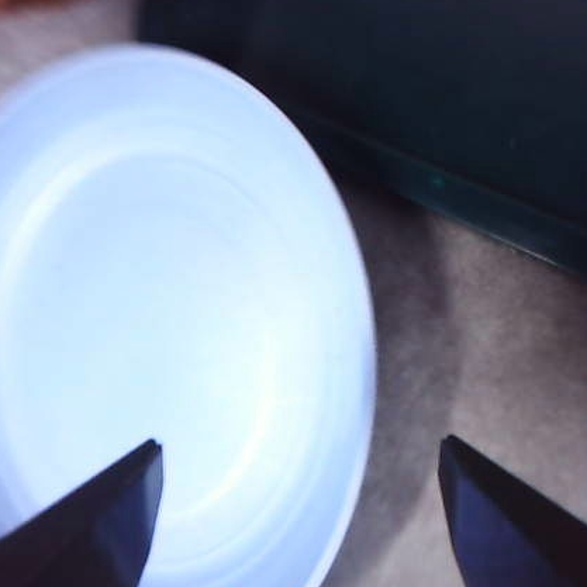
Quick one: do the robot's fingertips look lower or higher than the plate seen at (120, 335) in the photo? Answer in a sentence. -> In the photo, the robot's fingertips appear lower than the plate seen at (120, 335).
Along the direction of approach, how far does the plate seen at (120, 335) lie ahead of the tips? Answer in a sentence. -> To be level with the plate, the gripper must still advance 4.1 inches.
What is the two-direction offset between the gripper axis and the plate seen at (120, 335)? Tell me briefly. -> Go 2.5 inches to the left and 0.8 inches down.
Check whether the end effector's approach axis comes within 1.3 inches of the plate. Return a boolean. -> False
